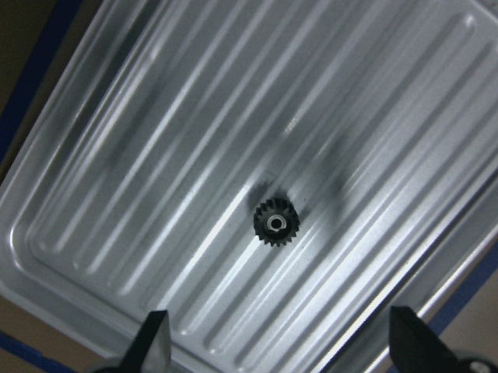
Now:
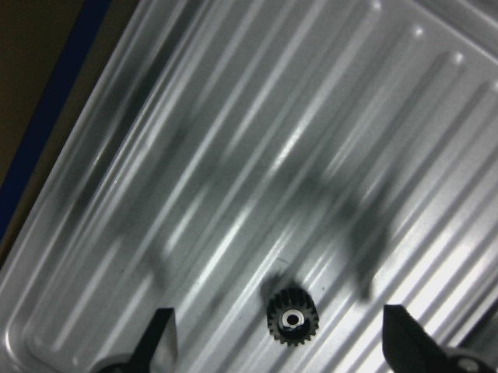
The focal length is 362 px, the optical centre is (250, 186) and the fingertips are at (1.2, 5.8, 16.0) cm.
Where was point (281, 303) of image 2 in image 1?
[267, 208]
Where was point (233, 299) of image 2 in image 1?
[223, 208]
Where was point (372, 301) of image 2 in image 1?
[344, 217]
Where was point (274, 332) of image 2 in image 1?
[259, 234]
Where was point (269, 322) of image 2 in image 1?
[256, 225]
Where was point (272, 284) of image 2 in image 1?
[259, 194]
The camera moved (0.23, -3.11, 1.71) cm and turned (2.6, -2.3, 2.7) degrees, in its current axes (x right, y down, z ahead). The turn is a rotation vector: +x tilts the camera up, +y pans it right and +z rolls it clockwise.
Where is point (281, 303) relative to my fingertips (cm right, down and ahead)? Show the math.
Same point in image 1: (267, 208)
Lens distortion: small
Corrected for the turn = (267, 208) rotated by (-2.6, 2.3, -2.7) degrees = (283, 223)
Shift in y = 223 - 303 = -80 px
Pixels from centre = 223 - 186 = 37 px
Depth = (focal length * move down - pixels from centre * move ahead) / shift = (362 * (-3.11) - 37 * 1.71) / (-80) = (-1125.82 - 63.27) / (-80) = -1189.09 / (-80) = 14.9 cm
Right of the camera = (x - centre x) * depth / focal length = (281 - 250) * 14.9 / 362 = 1.3 cm
Down from the camera = (y - centre y) * depth / focal length = (303 - 186) * 14.9 / 362 = 4.8 cm
Offset = (right, down, depth) - fingertips = (1.3, 4.8, 14.9) - (1.2, 5.8, 16.0) = (0.1, -1.0, -1.1) cm
Between the fingers? maybe
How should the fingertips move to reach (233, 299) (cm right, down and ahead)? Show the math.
Same point in image 1: (223, 208)
Lens distortion: small
Corrected for the turn = (223, 208) rotated by (-2.6, 2.3, -2.7) degrees = (239, 225)
Shift in y = 225 - 299 = -74 px
Pixels from centre = 225 - 186 = 39 px
Depth = (focal length * move down - pixels from centre * move ahead) / shift = (362 * (-3.11) - 39 * 1.71) / (-74) = (-1125.82 - 66.69) / (-74) = -1192.51 / (-74) = 16.1 cm
Right of the camera = (x - centre x) * depth / focal length = (233 - 250) * 16.1 / 362 = -0.8 cm
Down from the camera = (y - centre y) * depth / focal length = (299 - 186) * 16.1 / 362 = 5.0 cm
Offset = (right, down, depth) - fingertips = (-0.8, 5.0, 16.1) - (1.2, 5.8, 16.0) = (-2.0, -0.8, 0.1) cm
Between the fingers? yes
